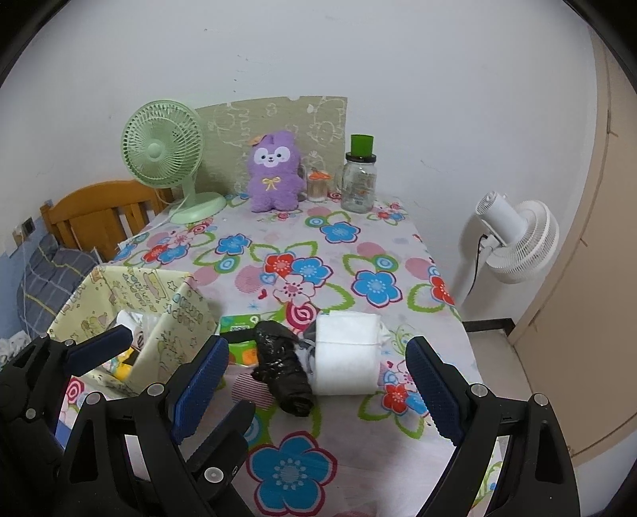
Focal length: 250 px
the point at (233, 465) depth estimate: 6.8 cm
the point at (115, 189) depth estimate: 61.6 cm
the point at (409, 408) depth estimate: 22.2 cm
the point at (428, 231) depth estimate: 75.2 cm
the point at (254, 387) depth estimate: 24.5 cm
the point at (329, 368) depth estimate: 22.9 cm
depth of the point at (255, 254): 44.0 cm
